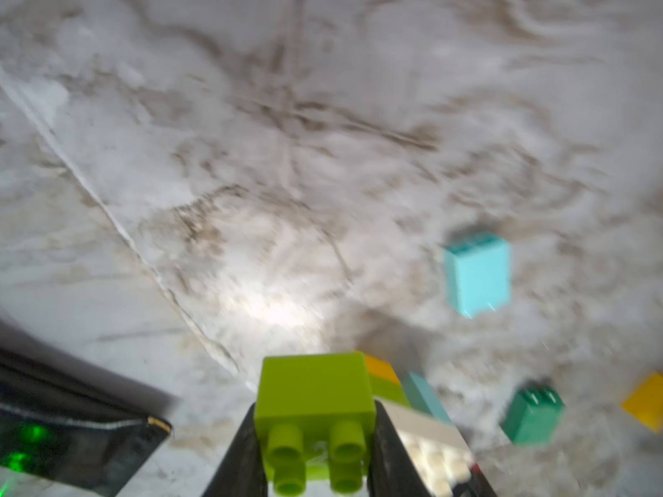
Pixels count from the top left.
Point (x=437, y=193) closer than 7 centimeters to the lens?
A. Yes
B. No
B

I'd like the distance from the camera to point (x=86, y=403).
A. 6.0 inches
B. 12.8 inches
A

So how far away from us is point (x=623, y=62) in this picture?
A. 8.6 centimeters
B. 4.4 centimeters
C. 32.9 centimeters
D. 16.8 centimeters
D

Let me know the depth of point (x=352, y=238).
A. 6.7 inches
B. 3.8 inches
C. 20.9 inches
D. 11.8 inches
A

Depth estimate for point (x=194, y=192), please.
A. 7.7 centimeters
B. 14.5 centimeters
B

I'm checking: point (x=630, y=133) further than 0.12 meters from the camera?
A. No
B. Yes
B

